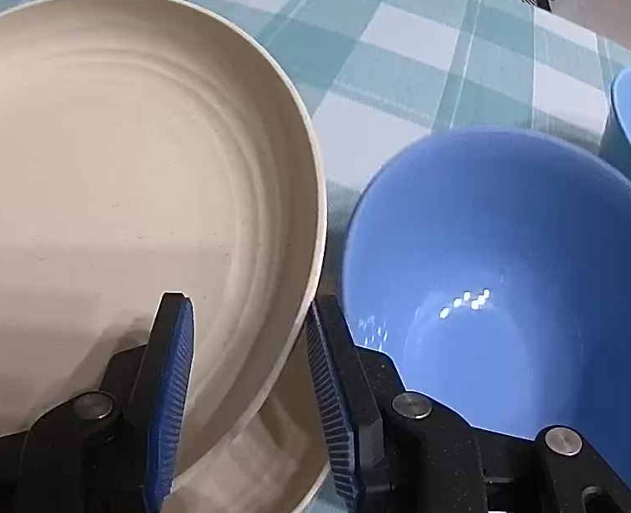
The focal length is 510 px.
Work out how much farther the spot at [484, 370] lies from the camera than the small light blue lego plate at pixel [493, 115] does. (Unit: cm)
I'd need a view that shows the small light blue lego plate, and this one doesn't.
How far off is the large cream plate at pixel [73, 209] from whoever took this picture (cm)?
The z-distance from the camera to the large cream plate at pixel [73, 209] is 17.4 cm.
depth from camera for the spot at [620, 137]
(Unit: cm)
From the viewpoint of this photo, the spot at [620, 137] is 25.3 cm away.
